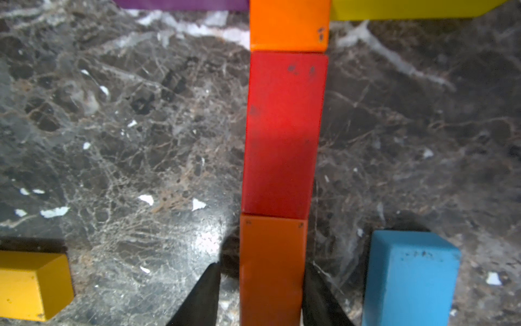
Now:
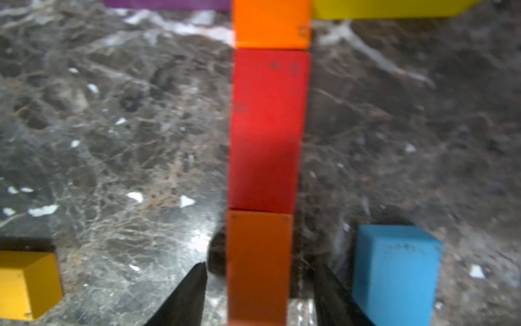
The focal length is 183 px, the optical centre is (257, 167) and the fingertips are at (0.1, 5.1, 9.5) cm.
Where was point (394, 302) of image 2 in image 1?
[409, 309]
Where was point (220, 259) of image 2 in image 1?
[231, 263]
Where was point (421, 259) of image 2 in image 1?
[438, 266]
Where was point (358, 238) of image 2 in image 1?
[371, 243]
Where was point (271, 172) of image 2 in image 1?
[287, 177]
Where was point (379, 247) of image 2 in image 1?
[395, 253]
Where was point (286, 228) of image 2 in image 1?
[301, 234]
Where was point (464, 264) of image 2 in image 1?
[480, 271]
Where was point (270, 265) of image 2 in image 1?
[284, 271]
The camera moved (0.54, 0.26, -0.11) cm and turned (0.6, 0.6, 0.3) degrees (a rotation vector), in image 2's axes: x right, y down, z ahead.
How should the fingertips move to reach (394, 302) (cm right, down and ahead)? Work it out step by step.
Same point in image 1: (409, 309)
Lens distortion: small
Corrected for the turn = (409, 309) rotated by (-0.6, -0.6, -0.3) degrees = (408, 310)
Disparity in x = 408 - 394 = 14 px
Pixels from centre = 408 - 257 = 151 px
Depth = (focal length * move right - pixels from centre * move ahead) / disparity = (183 * 0.54 - 151 * (-0.11)) / 14 = (98.82 - (-16.61)) / 14 = 115.43 / 14 = 8.2 cm
Right of the camera ≈ 6.2 cm
Down from the camera ≈ 5.7 cm
From the fingertips = (right, down, depth) - fingertips = (6.2, 5.7, 8.2) - (0.1, 5.1, 9.5) = (6.1, 0.6, -1.3) cm
Between the fingers? no
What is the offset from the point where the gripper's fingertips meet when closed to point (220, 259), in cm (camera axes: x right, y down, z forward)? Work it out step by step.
Same point in image 1: (231, 263)
Lens distortion: small
Corrected for the turn = (231, 263) rotated by (-0.6, -0.6, -0.3) degrees = (229, 266)
Disparity in x = 229 - 220 = 9 px, too small to triangulate
Depth by eye ≈ 10.0 cm
Right of the camera ≈ -2.1 cm
Down from the camera ≈ 4.7 cm
From the fingertips = (right, down, depth) - fingertips = (-2.1, 4.7, 10.0) - (0.1, 5.1, 9.5) = (-2.2, -0.4, 0.5) cm
Between the fingers? maybe
